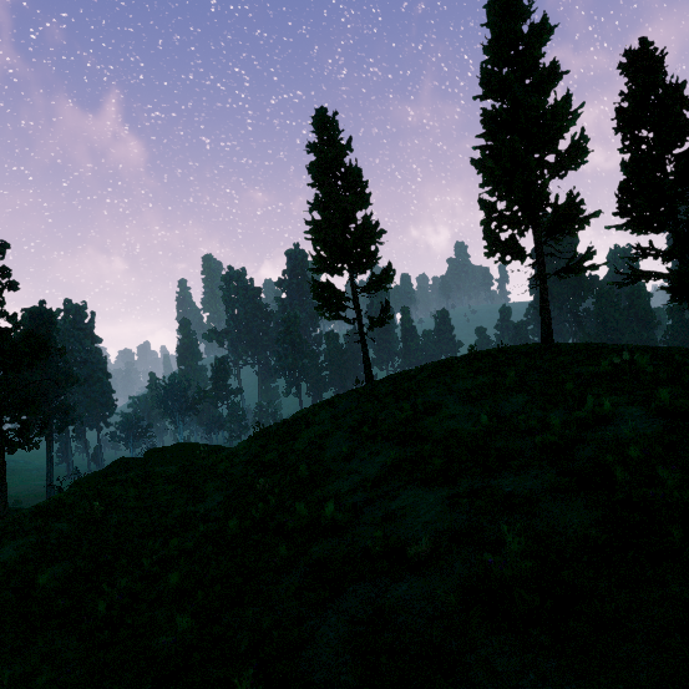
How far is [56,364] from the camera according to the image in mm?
75282

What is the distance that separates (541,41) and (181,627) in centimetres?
2252

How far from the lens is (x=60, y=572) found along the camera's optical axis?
10.1m

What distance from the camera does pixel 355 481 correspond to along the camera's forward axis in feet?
33.2

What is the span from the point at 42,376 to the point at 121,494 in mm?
72115

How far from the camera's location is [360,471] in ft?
35.3

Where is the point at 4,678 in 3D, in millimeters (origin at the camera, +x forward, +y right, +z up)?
(4091, -3598, -3545)

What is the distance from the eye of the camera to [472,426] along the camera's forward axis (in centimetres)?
1030

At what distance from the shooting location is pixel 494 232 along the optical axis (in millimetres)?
18050

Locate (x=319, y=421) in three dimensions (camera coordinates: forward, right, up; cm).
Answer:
(1784, -112, -354)

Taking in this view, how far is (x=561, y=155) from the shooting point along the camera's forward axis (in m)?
16.4

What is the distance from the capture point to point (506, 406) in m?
10.9

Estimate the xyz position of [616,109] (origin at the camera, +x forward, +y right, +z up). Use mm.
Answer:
(21340, 14232, 12245)

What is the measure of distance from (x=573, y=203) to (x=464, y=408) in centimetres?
922

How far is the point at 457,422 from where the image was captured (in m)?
11.1
